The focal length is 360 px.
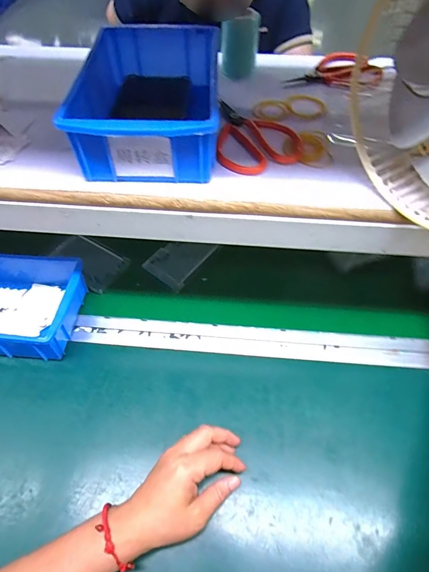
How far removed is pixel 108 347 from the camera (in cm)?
49.7

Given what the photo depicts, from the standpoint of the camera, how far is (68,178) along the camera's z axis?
0.434 meters

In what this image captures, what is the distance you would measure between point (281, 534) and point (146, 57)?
544 millimetres

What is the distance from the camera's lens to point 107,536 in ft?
1.067

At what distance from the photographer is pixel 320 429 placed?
0.431m

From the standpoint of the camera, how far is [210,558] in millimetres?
364

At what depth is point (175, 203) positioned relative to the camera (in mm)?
333

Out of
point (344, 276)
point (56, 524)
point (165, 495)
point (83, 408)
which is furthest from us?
point (344, 276)

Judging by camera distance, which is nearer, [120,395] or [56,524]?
[56,524]

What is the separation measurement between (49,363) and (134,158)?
0.303 meters

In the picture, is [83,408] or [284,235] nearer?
[284,235]

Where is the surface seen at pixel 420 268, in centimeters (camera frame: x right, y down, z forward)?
(32.1, -2.6, 56.1)

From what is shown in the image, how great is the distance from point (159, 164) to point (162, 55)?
180mm

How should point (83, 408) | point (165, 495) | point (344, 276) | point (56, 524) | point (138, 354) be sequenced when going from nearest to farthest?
point (165, 495) → point (56, 524) → point (83, 408) → point (138, 354) → point (344, 276)

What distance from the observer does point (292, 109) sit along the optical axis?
0.414m

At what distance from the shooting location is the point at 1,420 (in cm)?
44.0

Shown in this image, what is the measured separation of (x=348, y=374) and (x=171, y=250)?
0.321 m

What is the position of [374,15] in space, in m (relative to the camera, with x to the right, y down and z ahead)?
(0.119, -0.202, 0.268)

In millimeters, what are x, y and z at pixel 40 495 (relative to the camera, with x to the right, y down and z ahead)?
(-189, 229, 393)

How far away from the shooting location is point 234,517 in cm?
38.2

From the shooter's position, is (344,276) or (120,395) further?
(344,276)

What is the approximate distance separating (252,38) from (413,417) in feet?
1.635

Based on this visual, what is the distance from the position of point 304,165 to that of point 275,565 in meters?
0.398
